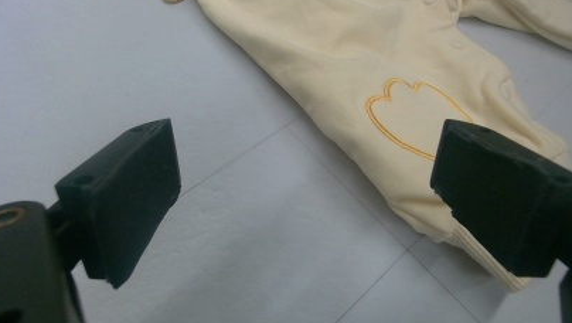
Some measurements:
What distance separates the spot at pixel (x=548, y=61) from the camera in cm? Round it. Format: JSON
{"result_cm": 21}
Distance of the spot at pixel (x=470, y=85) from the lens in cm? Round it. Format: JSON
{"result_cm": 17}
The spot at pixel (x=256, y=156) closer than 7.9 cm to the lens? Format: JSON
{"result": false}
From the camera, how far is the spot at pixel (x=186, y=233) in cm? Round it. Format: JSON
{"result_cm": 15}
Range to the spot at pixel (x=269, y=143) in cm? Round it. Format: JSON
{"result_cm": 18}
